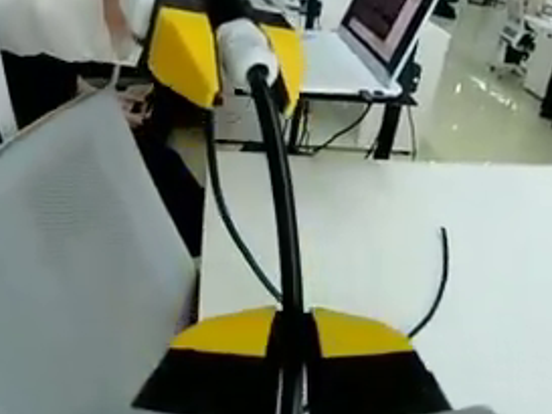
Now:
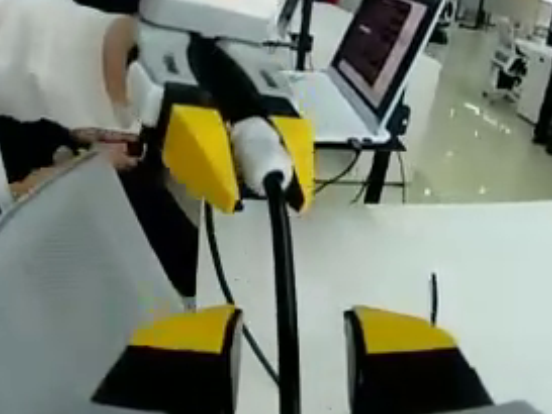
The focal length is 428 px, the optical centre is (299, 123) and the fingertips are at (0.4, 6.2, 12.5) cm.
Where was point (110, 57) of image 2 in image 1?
out of view
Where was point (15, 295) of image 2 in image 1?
[13, 225]
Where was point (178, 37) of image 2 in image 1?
out of view
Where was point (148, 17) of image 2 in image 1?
out of view
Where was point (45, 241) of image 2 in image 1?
[47, 175]
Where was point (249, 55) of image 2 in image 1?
out of view
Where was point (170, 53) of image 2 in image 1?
out of view
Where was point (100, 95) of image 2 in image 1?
[98, 24]
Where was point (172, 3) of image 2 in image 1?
out of view
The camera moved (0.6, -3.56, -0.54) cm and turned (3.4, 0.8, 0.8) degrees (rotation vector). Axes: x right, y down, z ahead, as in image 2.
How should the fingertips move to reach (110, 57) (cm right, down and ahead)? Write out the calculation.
Match in image 1: out of view, so can't triangulate
Estimated depth ≈ 28.2 cm
Right of the camera ≈ -13.5 cm
Down from the camera ≈ -4.7 cm
Offset = (right, down, depth) - fingertips = (-13.5, -4.7, 28.2) - (0.4, 6.2, 12.5) = (-13.9, -10.9, 15.7) cm
Would closing now pinch that exact spot? no
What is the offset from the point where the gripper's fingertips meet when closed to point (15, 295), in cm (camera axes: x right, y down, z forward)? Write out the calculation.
Match in image 1: (13, 225)
Lens distortion: too large to triangulate
Estimated depth ≈ 23.0 cm
Right of the camera ≈ -19.6 cm
Down from the camera ≈ 11.9 cm
Offset = (right, down, depth) - fingertips = (-19.6, 11.9, 23.0) - (0.4, 6.2, 12.5) = (-20.0, 5.7, 10.5) cm
Would closing now pinch that exact spot? no
